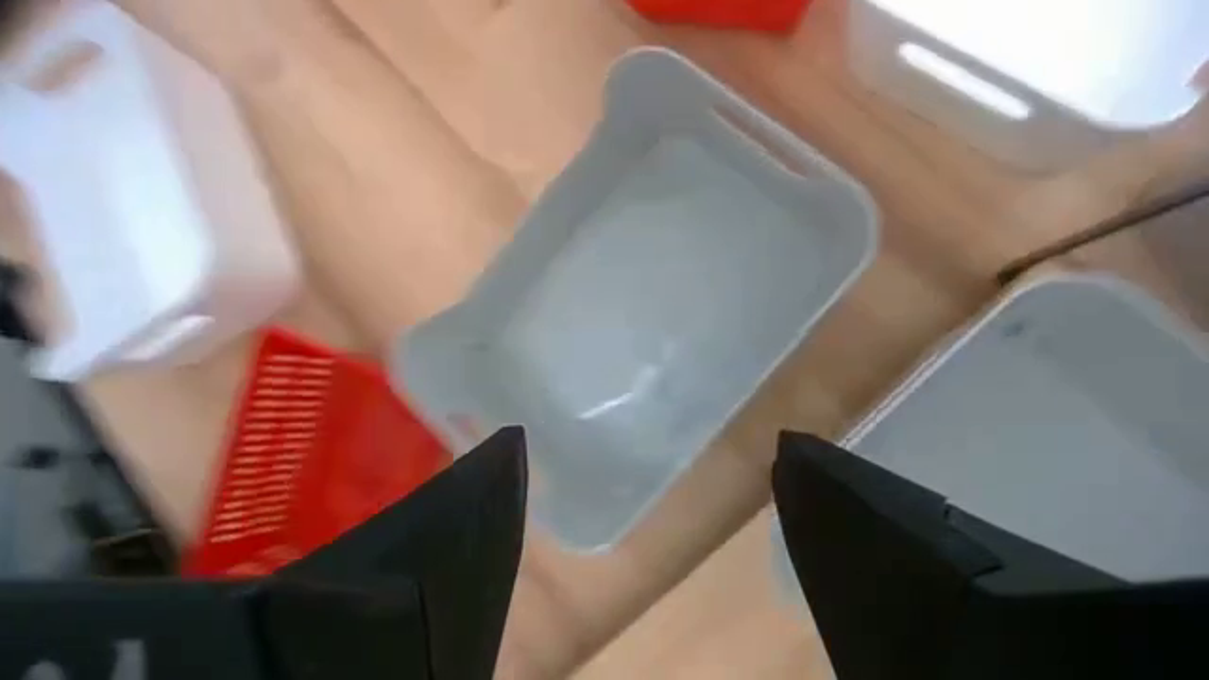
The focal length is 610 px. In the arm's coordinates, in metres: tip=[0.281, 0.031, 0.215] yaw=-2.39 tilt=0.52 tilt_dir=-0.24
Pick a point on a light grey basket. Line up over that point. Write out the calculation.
Light grey basket: at (643, 305)
Where the gripper would land: (749, 406)
Offset right in the picture ≈ -0.056 m
Offset up in the picture ≈ 0.055 m
Picture right, in the arm's axes = (cos(yaw), sin(yaw)) = (cos(-2.39), sin(-2.39)) = (-0.731, -0.683)
Picture up, in the arm's axes = (-sin(yaw), cos(yaw)) = (0.683, -0.731)
Move = offset right × picture right + offset up × picture up = -0.056 × (-0.731, -0.683) + 0.055 × (0.683, -0.731) = (0.079, -0.002) m
Target = tip + move = (0.281, 0.031) + (0.079, -0.002) = (0.360, 0.029) m
Distance to move = √(0.079² + (-0.002)²) = 0.079 m
Lined up already (within 0.02 m)? 0.079 ≥ 0.02, so no
